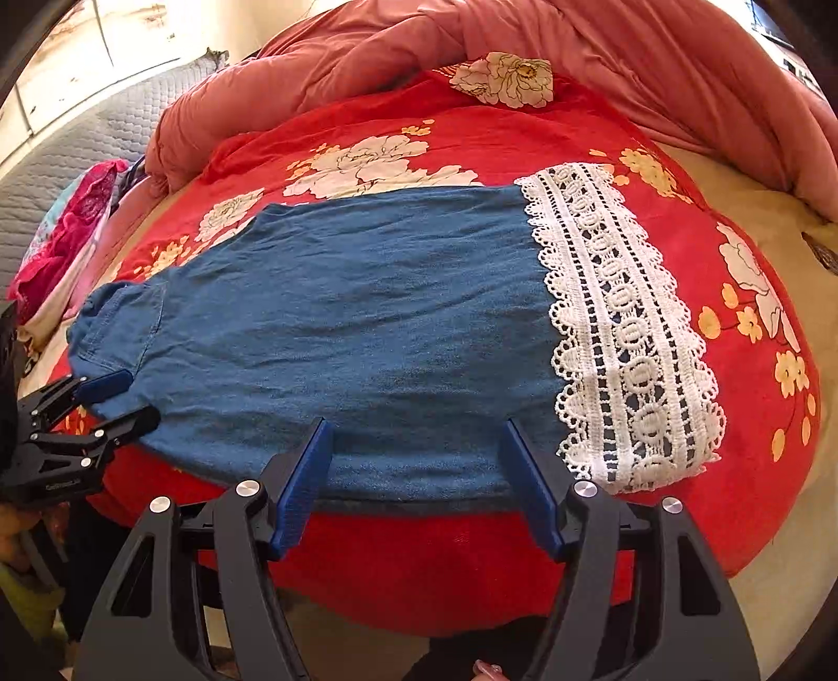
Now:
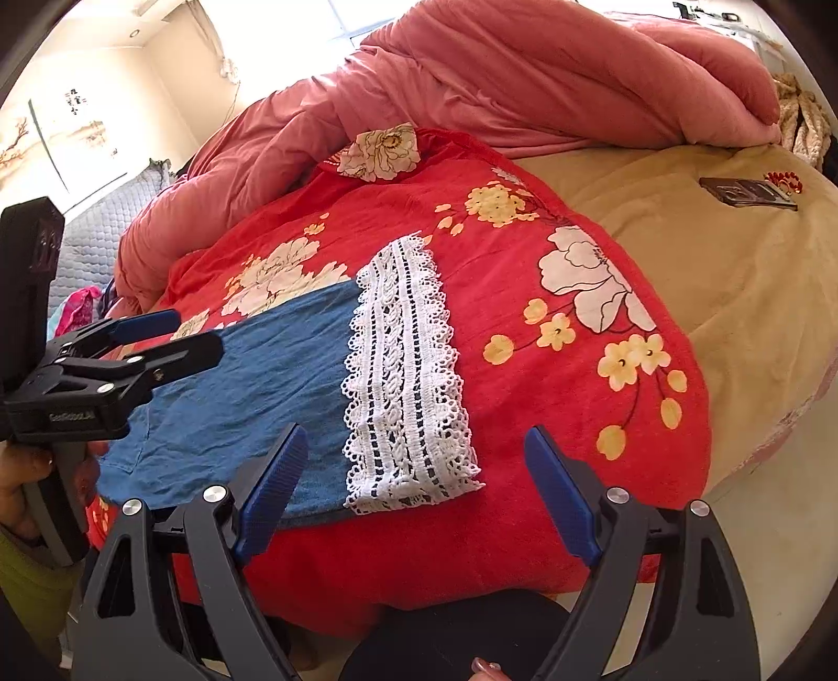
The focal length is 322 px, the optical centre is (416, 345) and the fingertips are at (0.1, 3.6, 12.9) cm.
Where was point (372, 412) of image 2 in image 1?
[602, 362]
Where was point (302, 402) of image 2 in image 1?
[486, 324]
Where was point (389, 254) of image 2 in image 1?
[571, 175]
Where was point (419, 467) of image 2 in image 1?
[680, 447]
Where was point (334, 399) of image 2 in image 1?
[538, 331]
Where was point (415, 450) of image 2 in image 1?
[676, 424]
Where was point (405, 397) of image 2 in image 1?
[662, 353]
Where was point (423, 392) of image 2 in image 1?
[679, 351]
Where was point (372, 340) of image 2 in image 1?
[575, 265]
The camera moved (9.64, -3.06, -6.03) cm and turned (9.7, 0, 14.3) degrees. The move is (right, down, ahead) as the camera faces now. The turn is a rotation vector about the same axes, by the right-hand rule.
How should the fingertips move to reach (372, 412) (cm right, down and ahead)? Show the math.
In image 1: (602, 362)
Lens distortion: large, but it mostly cancels out here
With the camera's turn undone = (602, 362) rotated by (-9.7, 0, -14.3) degrees = (609, 369)
Parallax in x = 609 - 372 = 237 px
Pixels from centre = 609 - 416 = 193 px
Depth = (focal length · move right - pixels from centre · move ahead) / parallax = (322 · 9.64 - 193 · (-6.03)) / 237 = (3104.08 - (-1163.79)) / 237 = 4267.87 / 237 = 18.0 cm
Right of the camera ≈ -2.5 cm
Down from the camera ≈ 3.9 cm
From the fingertips = (right, down, depth) - fingertips = (-2.5, 3.9, 18.0) - (0.1, 3.6, 12.9) = (-2.6, 0.3, 5.1) cm
Between the fingers? no
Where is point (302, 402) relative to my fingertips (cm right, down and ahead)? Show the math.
In image 1: (486, 324)
Lens distortion: small
With the camera's turn undone = (486, 324) rotated by (-9.7, 0, -14.3) degrees = (485, 361)
Parallax in x = 485 - 302 = 183 px
Pixels from centre = 485 - 416 = 69 px
Depth = (focal length · move right - pixels from centre · move ahead) / parallax = (322 · 9.64 - 69 · (-6.03)) / 183 = (3104.08 - (-416.07)) / 183 = 3520.15 / 183 = 19.2 cm
Right of the camera ≈ -7.1 cm
Down from the camera ≈ 3.6 cm
From the fingertips = (right, down, depth) - fingertips = (-7.1, 3.6, 19.2) - (0.1, 3.6, 12.9) = (-7.2, 0.0, 6.3) cm
Between the fingers? no
